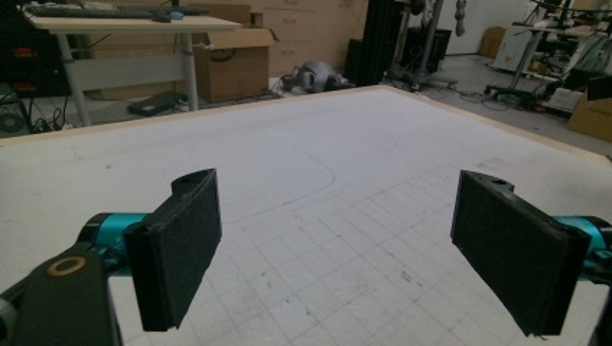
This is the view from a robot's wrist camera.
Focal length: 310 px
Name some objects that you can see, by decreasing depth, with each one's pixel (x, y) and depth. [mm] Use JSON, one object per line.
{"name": "brown cardboard box", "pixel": [492, 38], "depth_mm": 4792}
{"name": "black computer tower", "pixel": [414, 38], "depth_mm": 3629}
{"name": "metal stand", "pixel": [420, 77], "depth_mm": 3414}
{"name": "black computer tower", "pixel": [352, 62], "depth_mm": 3145}
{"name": "metal stand", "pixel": [526, 98], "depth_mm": 3063}
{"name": "brown cardboard box", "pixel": [233, 65], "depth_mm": 2352}
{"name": "black computer tower", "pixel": [31, 64], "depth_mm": 2076}
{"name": "white desk", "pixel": [85, 75], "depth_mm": 1531}
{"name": "white desk", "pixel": [337, 208], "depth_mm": 274}

